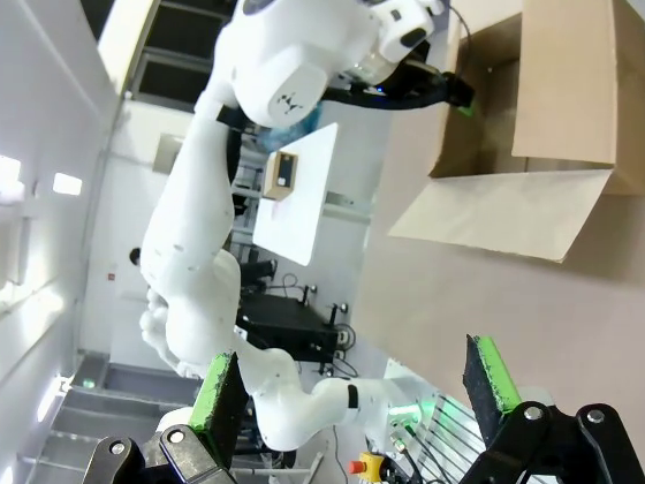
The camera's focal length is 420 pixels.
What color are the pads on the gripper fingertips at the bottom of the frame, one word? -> Green
Tell me which of the box seen at (564, 99) and the spot at pixel (606, 208) sits nearer to the lens. Reply in plain English. -> Should be the box seen at (564, 99).
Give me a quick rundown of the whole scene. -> A white robot arm reaches over a tan work surface toward an open cardboard box, with its dark gripper at the box opening. Two black gripper fingers with green pads show at the bottom edge. Behind is a bright white room with a white table, black equipment and loose cables, and the view is rotated sideways.
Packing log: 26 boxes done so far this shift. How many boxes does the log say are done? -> 26 boxes
Need to know the nearer one: the spot at pixel (168, 390) or the spot at pixel (32, 85). Reply in plain English. -> That would be the spot at pixel (32, 85).
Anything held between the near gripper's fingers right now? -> No, it's empty
